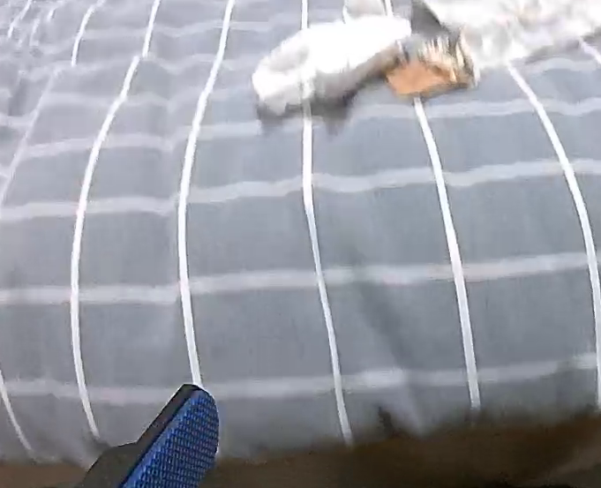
need distance point [362, 3] to point [529, 456]
Use mm. Roughly is fine. Number only.
278
need distance point [535, 200] to point [18, 17]
Use mm. Roughly is fine. Number only.
411
need distance point [146, 266] to point [100, 155]
Use mm. Roughly is fine. Number only.
64
